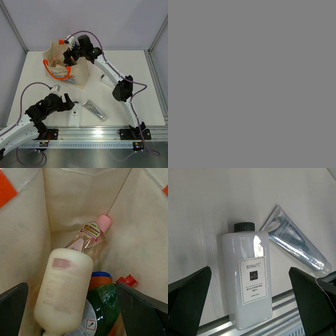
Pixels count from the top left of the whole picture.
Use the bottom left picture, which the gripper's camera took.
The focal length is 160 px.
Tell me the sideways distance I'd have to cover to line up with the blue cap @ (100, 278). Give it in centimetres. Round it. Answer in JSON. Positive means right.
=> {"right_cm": 6}
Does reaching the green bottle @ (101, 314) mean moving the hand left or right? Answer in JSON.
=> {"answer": "right"}
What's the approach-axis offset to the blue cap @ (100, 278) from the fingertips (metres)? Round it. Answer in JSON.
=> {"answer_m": 0.11}
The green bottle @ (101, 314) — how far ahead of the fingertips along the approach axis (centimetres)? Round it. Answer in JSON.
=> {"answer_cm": 2}
